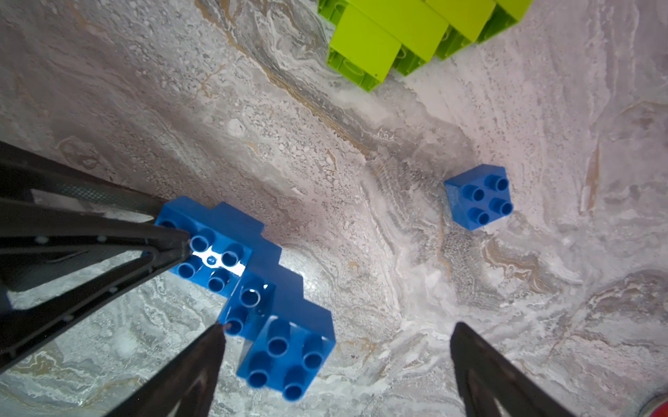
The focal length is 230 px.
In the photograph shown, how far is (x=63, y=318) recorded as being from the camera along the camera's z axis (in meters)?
0.094

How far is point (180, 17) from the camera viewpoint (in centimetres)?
13.0

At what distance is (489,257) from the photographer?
189 millimetres

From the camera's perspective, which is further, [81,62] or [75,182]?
[81,62]

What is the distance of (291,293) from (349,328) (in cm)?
10.3

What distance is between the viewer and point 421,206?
0.566 feet

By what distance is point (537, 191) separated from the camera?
0.587 ft

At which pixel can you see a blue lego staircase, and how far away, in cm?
(275, 288), 10.9 cm

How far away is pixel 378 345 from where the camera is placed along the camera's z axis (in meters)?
0.199

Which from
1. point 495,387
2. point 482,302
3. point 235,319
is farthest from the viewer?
point 482,302

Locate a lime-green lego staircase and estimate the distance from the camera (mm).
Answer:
[397,32], 114 mm

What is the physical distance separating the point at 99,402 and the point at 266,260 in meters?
0.200

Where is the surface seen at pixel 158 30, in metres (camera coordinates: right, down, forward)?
(-0.098, -0.090, 0.131)

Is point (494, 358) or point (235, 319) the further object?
point (235, 319)

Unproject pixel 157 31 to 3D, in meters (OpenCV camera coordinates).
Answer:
(-0.099, -0.090, 0.131)

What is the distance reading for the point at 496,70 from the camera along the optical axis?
0.154m

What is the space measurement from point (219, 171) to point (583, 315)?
331mm

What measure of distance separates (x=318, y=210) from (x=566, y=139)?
0.187 meters

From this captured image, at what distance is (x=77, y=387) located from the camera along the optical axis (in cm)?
18.0
